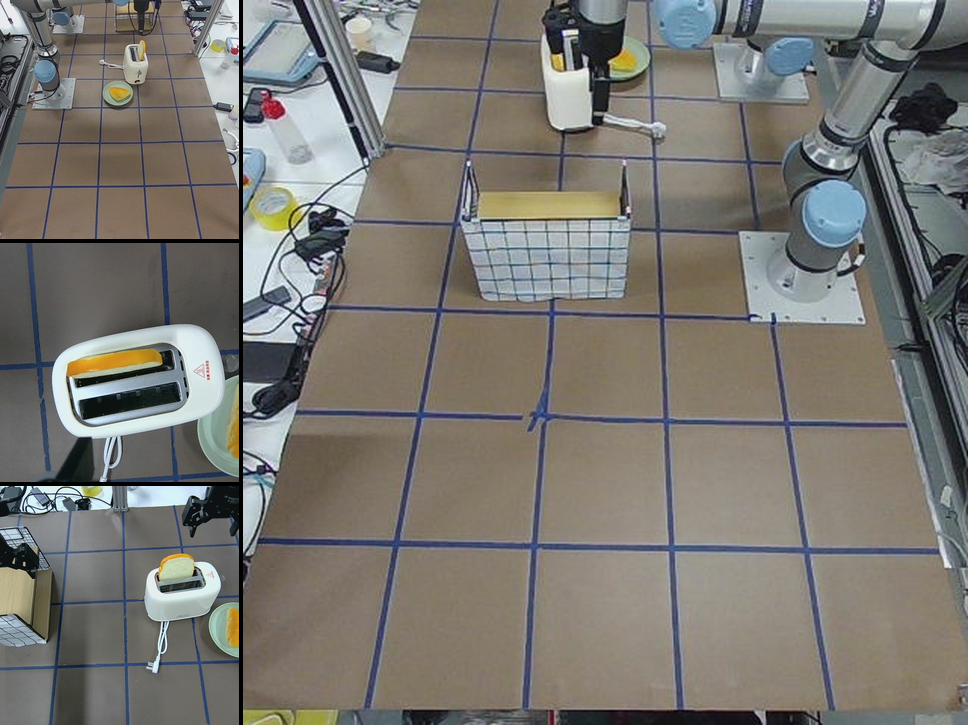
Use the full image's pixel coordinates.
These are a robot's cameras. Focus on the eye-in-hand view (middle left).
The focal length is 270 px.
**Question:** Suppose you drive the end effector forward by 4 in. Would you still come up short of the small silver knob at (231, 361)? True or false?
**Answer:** true

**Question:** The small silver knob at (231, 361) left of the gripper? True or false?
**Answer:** false

